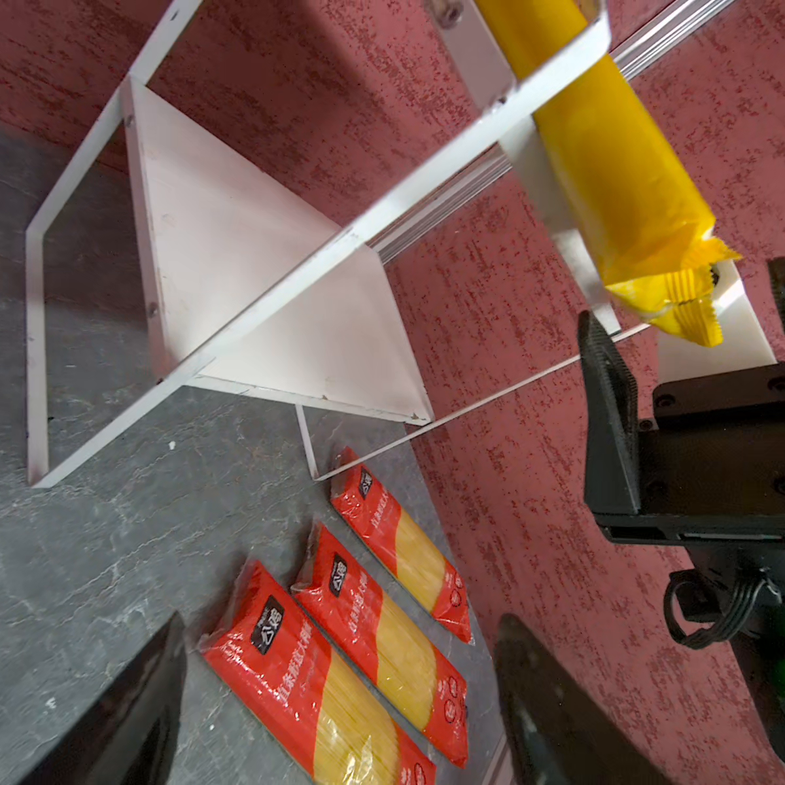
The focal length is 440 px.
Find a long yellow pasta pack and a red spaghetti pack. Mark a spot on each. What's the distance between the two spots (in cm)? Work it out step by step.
Long yellow pasta pack: pixel (343, 598), depth: about 43.5 cm
Red spaghetti pack: pixel (273, 658), depth: about 34.7 cm
Offset in the image plane: about 5.5 cm
Depth offset = 43.5 - 34.7 = 8.8 cm
Distance = sqrt(offset in the image plane^2 + depth offset^2) = sqrt(5.5^2 + 8.8^2) = 10.4 cm
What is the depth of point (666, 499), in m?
0.181
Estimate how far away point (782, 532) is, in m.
0.158
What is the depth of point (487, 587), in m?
0.737
